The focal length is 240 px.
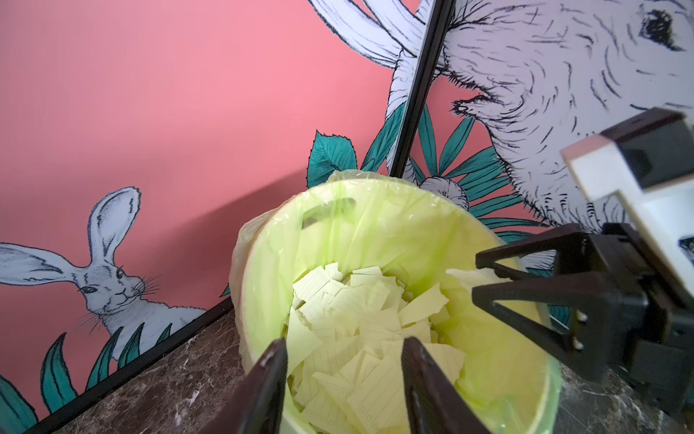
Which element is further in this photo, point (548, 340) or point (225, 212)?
point (225, 212)

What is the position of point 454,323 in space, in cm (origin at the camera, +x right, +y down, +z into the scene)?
(14.7, 13.7, 31.5)

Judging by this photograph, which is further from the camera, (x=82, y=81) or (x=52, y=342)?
(x=52, y=342)

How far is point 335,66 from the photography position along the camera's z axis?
0.422 metres

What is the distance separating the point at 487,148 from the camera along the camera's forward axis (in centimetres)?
54.9

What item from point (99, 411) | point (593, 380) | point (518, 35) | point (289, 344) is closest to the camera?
point (593, 380)

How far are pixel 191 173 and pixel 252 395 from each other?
0.348 metres

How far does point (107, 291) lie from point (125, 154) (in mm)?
192

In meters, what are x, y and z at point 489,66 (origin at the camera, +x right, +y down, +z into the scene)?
(0.300, -0.272, 0.490)

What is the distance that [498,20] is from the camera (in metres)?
0.453

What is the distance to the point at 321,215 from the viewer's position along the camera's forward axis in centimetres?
31.7

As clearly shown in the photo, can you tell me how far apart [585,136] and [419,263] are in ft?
1.220

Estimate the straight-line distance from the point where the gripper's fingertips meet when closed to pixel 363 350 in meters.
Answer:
0.255

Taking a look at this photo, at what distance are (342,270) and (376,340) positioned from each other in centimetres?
11.4

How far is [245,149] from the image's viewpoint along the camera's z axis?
385mm

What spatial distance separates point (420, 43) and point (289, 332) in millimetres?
600

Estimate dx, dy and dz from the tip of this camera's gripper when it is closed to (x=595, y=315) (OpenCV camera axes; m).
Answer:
(0.149, 0.007, 0.047)

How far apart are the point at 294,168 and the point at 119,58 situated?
276 millimetres

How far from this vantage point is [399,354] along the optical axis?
316 millimetres

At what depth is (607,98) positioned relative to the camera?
0.387 metres

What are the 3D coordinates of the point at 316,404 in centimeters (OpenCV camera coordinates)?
(-3.0, 22.0, 29.6)

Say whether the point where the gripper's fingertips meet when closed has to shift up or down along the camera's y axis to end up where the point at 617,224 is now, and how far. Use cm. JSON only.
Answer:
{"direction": "up", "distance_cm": 4.0}

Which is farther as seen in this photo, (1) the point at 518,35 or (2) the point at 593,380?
(1) the point at 518,35

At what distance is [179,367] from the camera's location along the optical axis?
1.335 ft

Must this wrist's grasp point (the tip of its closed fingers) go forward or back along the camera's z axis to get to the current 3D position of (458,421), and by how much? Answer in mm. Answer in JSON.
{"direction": "back", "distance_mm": 37}

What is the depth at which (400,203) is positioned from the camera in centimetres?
32.5

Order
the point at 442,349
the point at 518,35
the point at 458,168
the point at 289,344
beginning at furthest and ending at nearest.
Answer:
the point at 458,168
the point at 518,35
the point at 289,344
the point at 442,349
